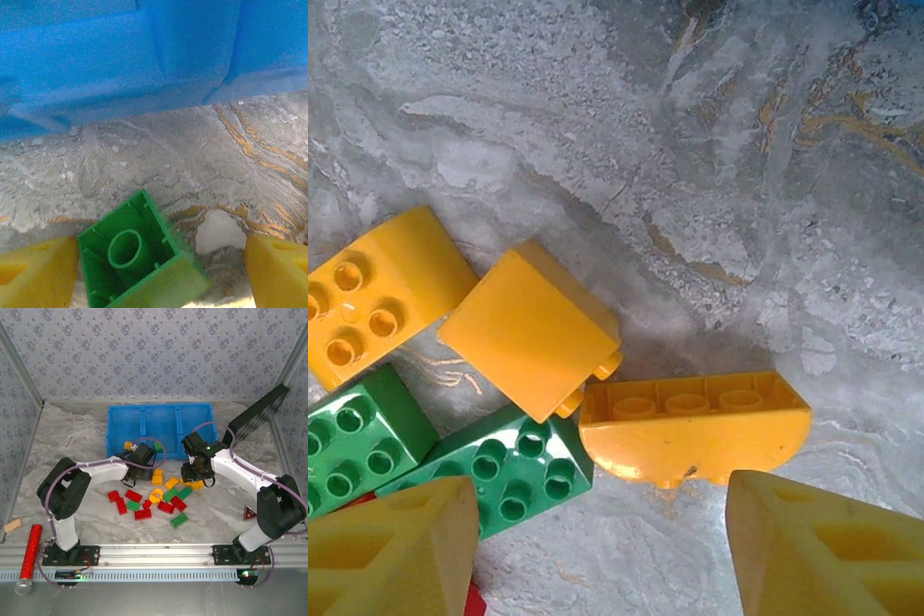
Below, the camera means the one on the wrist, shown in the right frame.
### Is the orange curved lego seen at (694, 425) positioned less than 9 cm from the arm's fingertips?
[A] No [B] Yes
B

